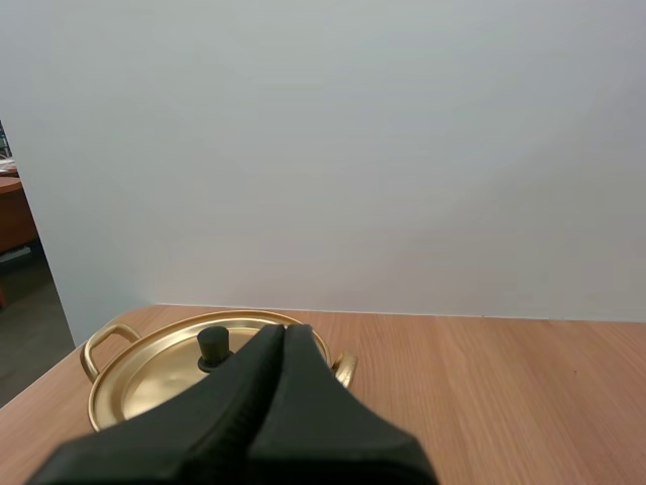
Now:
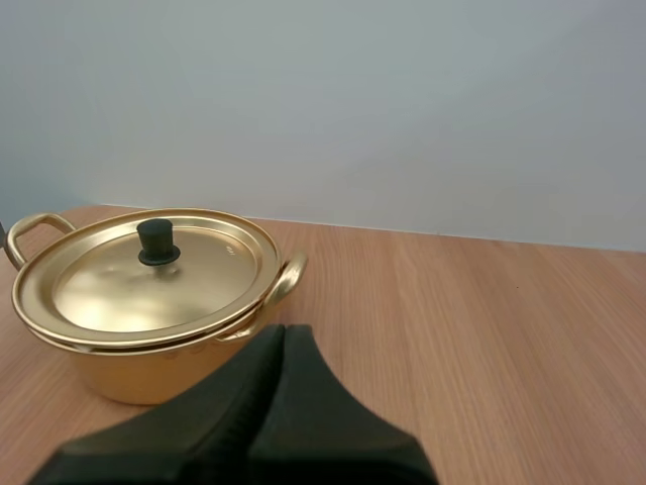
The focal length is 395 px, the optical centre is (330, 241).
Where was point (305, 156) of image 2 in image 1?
[345, 249]
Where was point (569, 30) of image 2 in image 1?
[585, 118]
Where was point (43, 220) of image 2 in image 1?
[114, 331]
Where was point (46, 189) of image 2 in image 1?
[110, 293]
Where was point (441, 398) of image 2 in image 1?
out of view
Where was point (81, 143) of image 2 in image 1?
[142, 251]
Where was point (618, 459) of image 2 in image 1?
out of view
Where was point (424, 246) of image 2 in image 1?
[470, 330]
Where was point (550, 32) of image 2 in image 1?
[567, 122]
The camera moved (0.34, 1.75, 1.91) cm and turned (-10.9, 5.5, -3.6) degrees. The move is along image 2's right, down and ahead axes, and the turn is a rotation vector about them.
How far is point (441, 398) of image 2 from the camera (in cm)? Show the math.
Same point in image 1: out of view, so can't triangulate
Estimated depth ≈ 28.1 cm
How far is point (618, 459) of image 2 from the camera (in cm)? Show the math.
Same point in image 1: out of view, so can't triangulate
Estimated depth ≈ 24.9 cm
